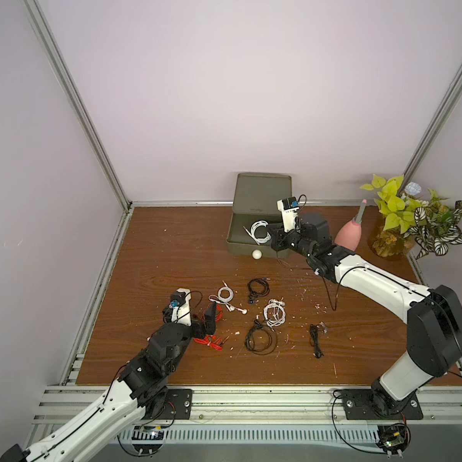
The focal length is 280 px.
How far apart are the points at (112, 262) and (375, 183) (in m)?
1.01
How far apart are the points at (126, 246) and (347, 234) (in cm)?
85.4
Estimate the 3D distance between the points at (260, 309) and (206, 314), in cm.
25.4
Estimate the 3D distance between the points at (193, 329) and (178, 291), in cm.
11.0
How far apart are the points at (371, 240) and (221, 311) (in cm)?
63.0
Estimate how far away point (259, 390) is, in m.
0.79
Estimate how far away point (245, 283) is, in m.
0.99
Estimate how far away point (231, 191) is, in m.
0.99
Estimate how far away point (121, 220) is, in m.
1.26
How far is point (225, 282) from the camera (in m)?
0.99
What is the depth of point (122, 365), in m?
0.62
